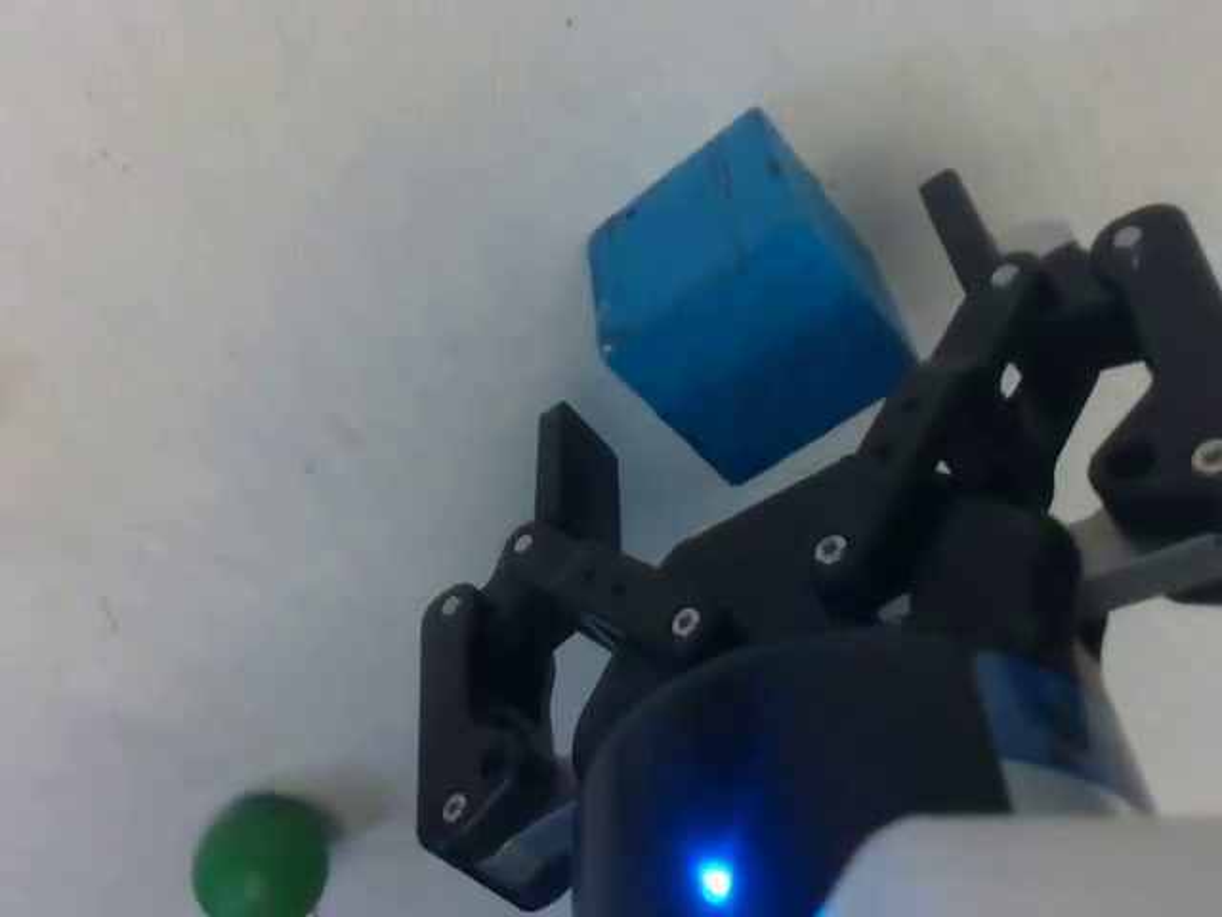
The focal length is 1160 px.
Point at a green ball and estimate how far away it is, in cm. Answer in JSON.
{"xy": [262, 860], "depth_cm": 37.7}
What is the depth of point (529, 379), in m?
0.297
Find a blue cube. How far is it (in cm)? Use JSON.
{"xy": [747, 289], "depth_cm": 22.7}
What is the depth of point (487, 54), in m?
0.242
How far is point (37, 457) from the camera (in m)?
0.300
